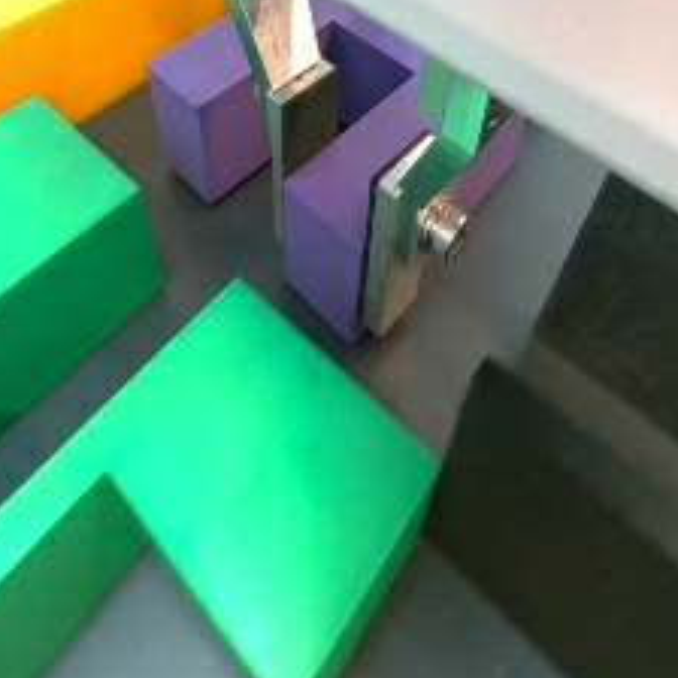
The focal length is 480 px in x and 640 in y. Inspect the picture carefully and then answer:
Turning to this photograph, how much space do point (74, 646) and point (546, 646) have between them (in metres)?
0.105

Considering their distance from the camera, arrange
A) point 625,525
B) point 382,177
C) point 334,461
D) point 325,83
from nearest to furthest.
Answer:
point 625,525 < point 334,461 < point 382,177 < point 325,83

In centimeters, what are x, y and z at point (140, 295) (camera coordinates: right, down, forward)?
(-6.4, -1.1, 14.9)

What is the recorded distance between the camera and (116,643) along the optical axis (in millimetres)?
103

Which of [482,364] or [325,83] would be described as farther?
[325,83]

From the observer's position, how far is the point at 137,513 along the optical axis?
0.288 feet

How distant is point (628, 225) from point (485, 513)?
0.077m

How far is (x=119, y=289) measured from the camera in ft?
0.463

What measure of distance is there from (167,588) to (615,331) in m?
0.128

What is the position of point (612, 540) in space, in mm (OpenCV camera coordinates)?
(43, 24, 76)

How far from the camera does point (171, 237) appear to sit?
6.60 inches

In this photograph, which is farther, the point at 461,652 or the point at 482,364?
the point at 461,652

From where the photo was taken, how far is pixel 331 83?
145mm

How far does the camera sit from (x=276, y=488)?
91 millimetres

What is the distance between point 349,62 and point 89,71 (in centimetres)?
11.0

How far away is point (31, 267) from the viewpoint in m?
0.117

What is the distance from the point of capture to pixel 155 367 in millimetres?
103

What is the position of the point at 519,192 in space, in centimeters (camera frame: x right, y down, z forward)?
(6.9, -4.2, 18.8)

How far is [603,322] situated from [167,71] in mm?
158

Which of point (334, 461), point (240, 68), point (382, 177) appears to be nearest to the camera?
point (334, 461)

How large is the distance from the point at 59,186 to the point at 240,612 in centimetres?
10.8

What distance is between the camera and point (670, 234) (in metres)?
0.127

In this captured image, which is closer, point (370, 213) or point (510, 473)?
point (510, 473)
